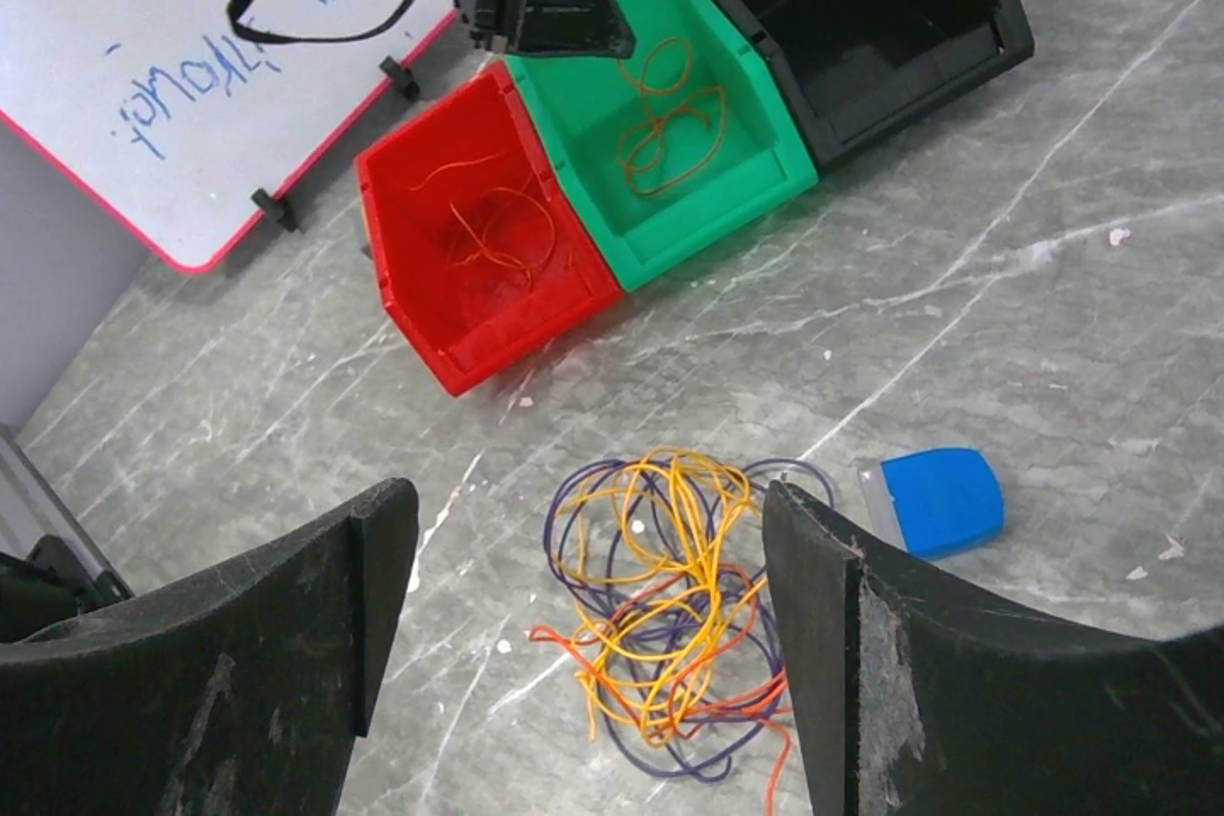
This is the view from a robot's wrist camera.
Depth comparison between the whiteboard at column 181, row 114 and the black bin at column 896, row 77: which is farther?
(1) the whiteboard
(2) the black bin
(1) the whiteboard

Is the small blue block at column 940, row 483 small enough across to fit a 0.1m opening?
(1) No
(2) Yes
(2) Yes

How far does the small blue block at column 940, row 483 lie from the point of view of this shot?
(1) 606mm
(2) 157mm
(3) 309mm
(3) 309mm

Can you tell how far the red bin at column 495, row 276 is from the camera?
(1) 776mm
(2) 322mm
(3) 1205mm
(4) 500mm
(4) 500mm

